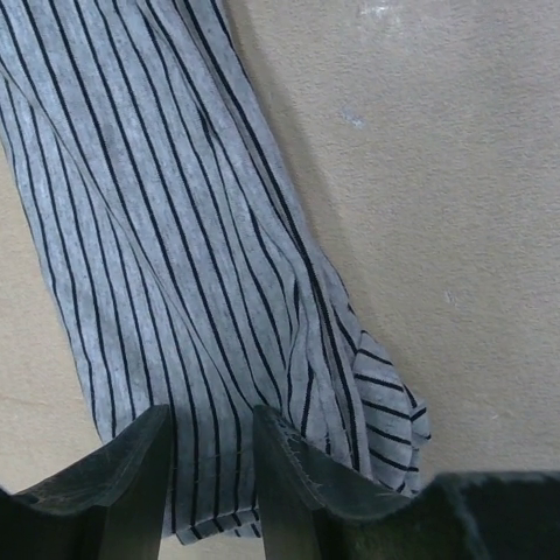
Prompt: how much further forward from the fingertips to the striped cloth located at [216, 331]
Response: 1.9 centimetres

